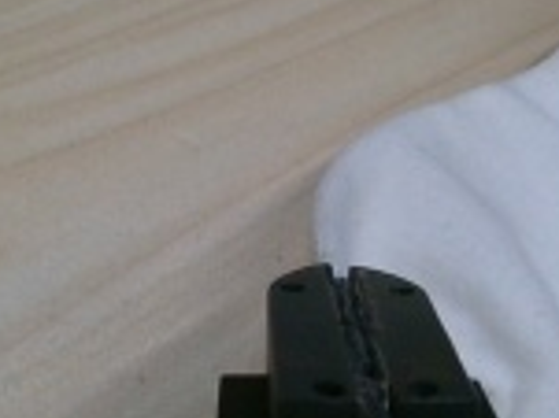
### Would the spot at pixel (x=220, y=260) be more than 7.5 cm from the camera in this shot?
Yep.

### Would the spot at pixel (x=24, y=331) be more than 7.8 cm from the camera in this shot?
Yep.

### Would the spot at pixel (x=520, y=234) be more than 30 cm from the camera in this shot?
Nope.

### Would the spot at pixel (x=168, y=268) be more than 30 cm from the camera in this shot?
Nope.

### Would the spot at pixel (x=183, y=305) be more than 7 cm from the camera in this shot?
Yep.

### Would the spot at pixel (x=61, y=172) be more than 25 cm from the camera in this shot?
Nope.

